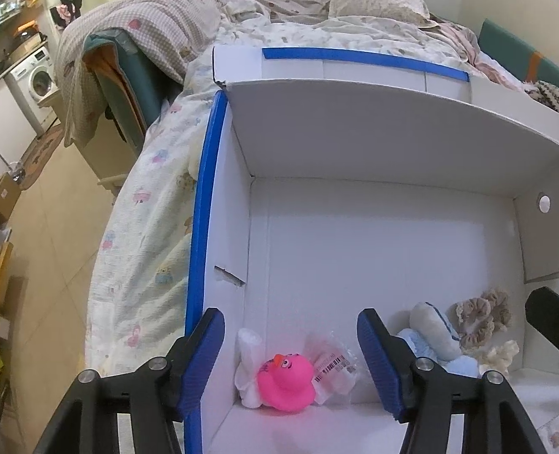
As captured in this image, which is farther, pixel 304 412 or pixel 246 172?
pixel 246 172

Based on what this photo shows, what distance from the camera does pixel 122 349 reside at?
0.210 m

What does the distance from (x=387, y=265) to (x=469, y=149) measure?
132mm

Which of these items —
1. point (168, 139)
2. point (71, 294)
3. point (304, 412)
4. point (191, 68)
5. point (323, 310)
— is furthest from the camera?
point (71, 294)

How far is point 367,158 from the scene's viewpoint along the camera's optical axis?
21.3cm

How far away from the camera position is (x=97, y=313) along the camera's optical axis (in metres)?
0.237

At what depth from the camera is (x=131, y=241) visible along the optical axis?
0.267 meters

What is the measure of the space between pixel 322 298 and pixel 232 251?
0.298ft

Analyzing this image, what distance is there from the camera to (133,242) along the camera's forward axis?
26.5cm

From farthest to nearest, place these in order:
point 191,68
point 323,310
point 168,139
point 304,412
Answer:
point 191,68 > point 168,139 > point 323,310 > point 304,412

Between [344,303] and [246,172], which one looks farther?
[246,172]

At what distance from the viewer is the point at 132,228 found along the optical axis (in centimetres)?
27.4

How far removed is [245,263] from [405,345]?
16.3cm

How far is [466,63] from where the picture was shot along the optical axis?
0.622 m

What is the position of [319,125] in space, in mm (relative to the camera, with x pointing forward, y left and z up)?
(180, -29, 75)

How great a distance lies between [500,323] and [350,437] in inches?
7.49

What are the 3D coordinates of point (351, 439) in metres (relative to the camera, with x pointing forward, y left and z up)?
(0.126, -0.047, -0.142)

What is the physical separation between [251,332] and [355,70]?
366 millimetres

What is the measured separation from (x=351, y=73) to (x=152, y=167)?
1.016ft

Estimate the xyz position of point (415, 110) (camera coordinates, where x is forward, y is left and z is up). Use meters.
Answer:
(0.150, -0.093, 0.083)

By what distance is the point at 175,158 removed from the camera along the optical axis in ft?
1.081

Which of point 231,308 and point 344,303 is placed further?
point 344,303

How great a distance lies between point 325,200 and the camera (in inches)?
9.71
